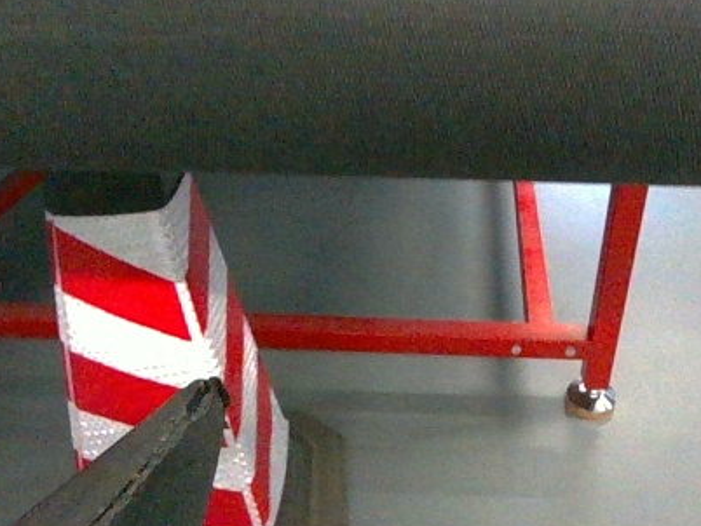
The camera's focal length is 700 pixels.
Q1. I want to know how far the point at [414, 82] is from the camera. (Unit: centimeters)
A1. 20.8 centimeters

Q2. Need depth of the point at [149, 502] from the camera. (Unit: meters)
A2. 0.087 meters

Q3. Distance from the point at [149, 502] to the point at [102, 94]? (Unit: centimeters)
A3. 16.4 centimeters

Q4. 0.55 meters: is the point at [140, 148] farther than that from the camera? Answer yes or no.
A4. no

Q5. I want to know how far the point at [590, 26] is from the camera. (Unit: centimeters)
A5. 19.0 centimeters

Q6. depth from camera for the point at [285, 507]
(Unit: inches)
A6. 35.7 inches

